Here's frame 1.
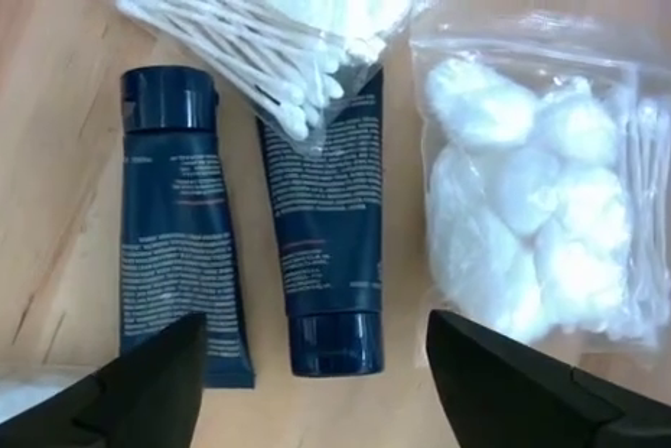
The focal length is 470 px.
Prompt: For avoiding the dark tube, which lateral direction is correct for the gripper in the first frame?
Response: Right.

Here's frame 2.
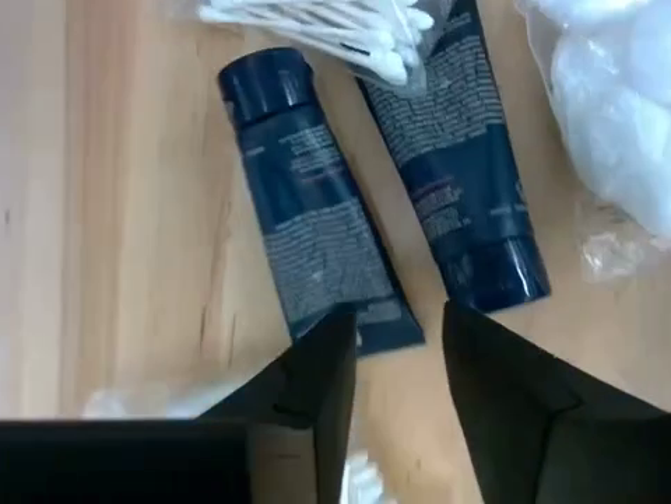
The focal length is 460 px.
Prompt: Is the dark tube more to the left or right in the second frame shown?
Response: Right.

